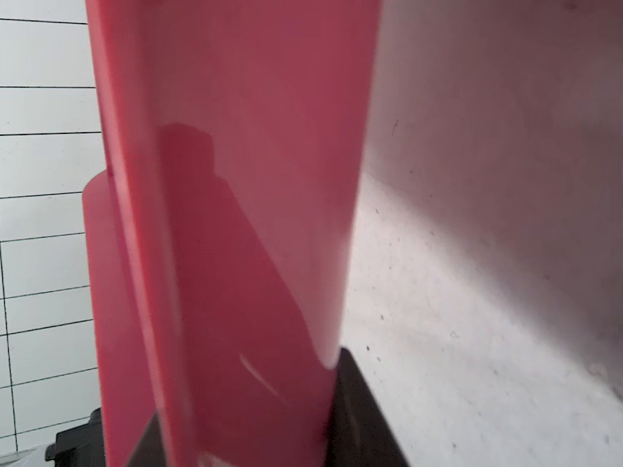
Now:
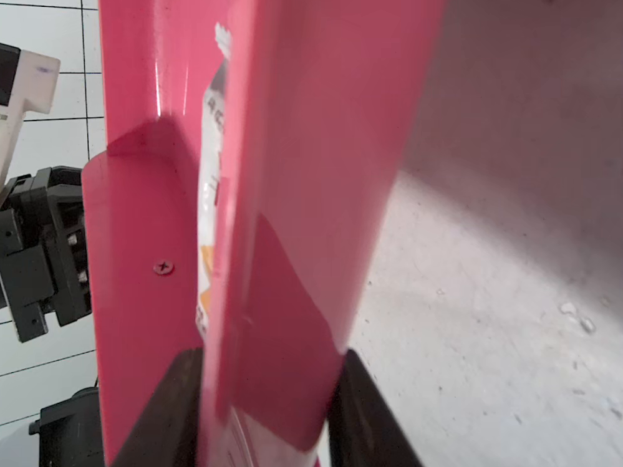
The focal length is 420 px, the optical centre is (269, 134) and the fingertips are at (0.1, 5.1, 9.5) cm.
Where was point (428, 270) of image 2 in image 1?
[441, 309]
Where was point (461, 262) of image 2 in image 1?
[477, 303]
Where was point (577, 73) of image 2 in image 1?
[600, 91]
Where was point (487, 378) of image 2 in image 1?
[506, 440]
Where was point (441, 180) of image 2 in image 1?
[455, 208]
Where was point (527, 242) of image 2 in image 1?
[549, 286]
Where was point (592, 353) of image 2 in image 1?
out of view
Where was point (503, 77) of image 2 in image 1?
[517, 94]
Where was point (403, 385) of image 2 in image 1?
[415, 436]
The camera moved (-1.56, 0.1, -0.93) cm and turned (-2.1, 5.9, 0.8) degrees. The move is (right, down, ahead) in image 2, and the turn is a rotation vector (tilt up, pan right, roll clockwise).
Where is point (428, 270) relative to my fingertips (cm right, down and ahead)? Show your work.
Same point in image 1: (441, 309)
Lens distortion: small
With the camera's turn undone = (441, 309) rotated by (2.1, -5.9, -0.8) degrees = (393, 283)
Shift in x = 393 - 428 = -35 px
Pixels from centre = 393 - 269 = 124 px
Depth = (focal length * move right - pixels from centre * move ahead) / shift = (420 * (-1.56) - 124 * (-0.93)) / (-35) = (-655.2 - (-115.32)) / (-35) = -539.88 / (-35) = 15.4 cm
Right of the camera: about 5.8 cm
Down from the camera: about 4.7 cm
Offset = (right, down, depth) - fingertips = (5.8, 4.7, 15.4) - (0.1, 5.1, 9.5) = (5.7, -0.4, 5.9) cm
Would closing now pinch that exact spot? no
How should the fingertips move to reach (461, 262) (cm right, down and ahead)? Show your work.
Same point in image 1: (477, 303)
Lens distortion: small
With the camera's turn undone = (477, 303) rotated by (2.1, -5.9, -0.8) degrees = (425, 276)
Shift in x = 425 - 461 = -36 px
Pixels from centre = 425 - 269 = 156 px
Depth = (focal length * move right - pixels from centre * move ahead) / shift = (420 * (-1.56) - 156 * (-0.93)) / (-36) = (-655.2 - (-145.08)) / (-36) = -510.12 / (-36) = 14.2 cm
Right of the camera: about 6.5 cm
Down from the camera: about 4.1 cm
Offset = (right, down, depth) - fingertips = (6.5, 4.1, 14.2) - (0.1, 5.1, 9.5) = (6.4, -1.0, 4.7) cm
Would closing now pinch that exact spot? no
